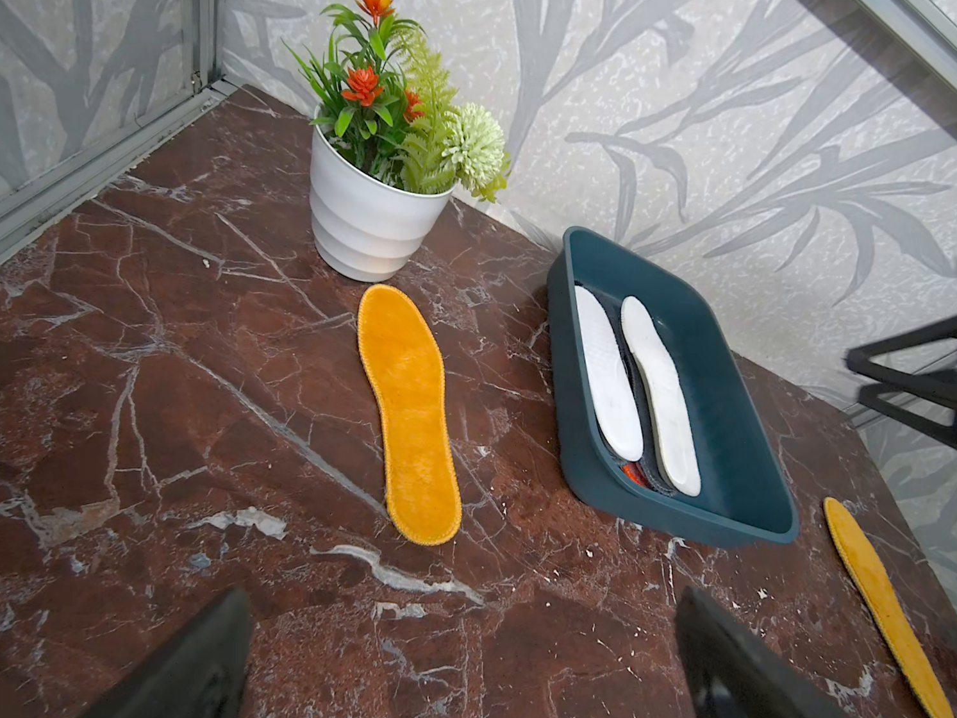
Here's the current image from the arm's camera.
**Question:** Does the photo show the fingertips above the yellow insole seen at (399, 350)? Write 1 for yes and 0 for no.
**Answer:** 0

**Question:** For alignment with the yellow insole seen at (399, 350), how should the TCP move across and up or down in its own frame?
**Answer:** left: 62 millimetres; down: 77 millimetres

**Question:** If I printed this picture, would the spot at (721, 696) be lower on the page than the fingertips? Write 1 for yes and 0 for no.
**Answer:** 1

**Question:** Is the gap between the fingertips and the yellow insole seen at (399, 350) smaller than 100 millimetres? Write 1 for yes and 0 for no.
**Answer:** 0

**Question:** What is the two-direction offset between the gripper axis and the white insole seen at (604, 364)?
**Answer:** right: 144 millimetres; down: 112 millimetres

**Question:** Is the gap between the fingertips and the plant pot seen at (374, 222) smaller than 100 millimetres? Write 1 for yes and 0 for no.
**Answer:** 0

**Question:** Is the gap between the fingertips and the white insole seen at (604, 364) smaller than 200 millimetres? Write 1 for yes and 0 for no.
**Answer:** 0

